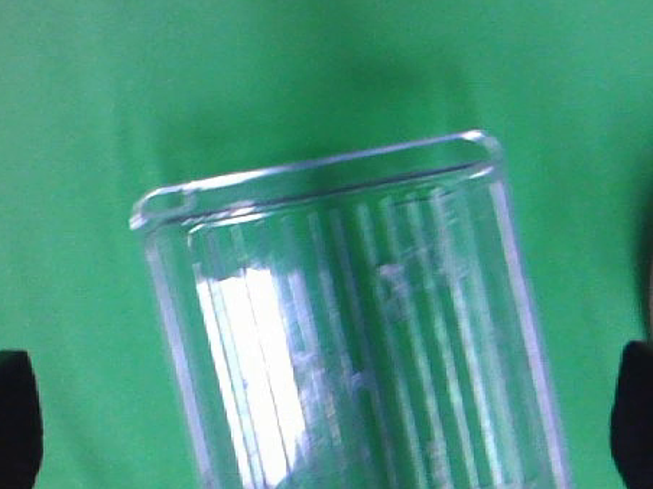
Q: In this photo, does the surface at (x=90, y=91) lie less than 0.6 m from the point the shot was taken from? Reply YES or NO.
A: YES
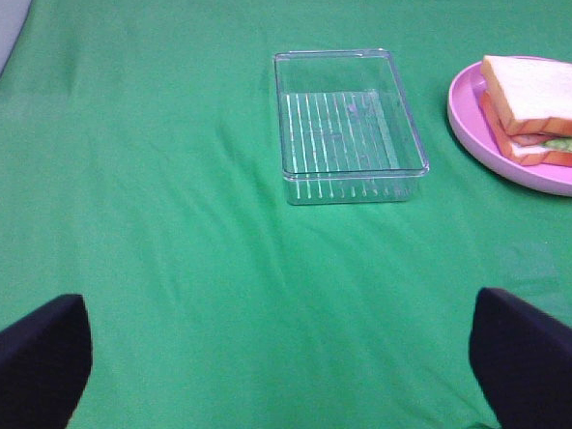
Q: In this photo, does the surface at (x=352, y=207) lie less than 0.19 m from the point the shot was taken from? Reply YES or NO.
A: NO
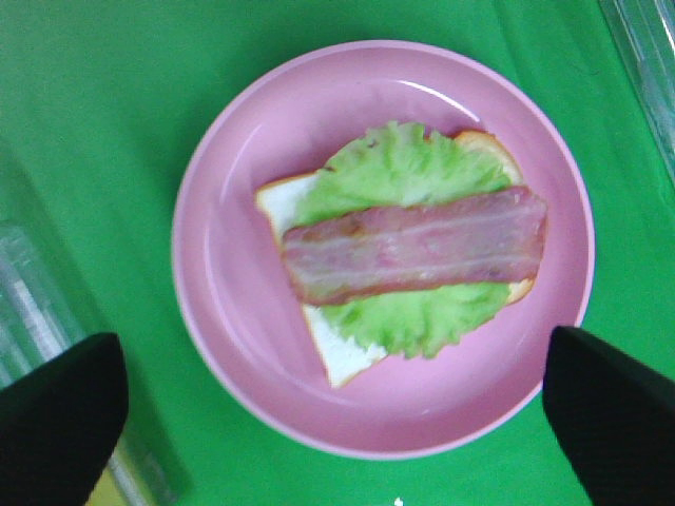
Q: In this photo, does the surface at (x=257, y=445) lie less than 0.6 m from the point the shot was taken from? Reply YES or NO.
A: YES
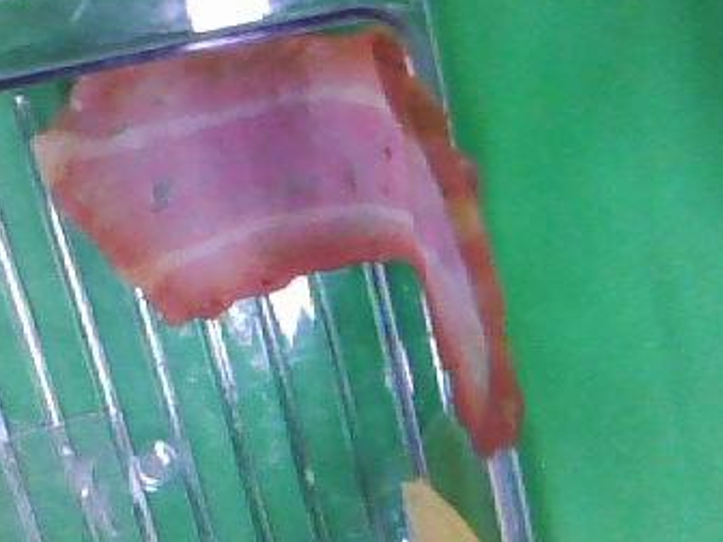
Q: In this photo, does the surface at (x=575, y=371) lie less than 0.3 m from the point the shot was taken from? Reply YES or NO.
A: YES
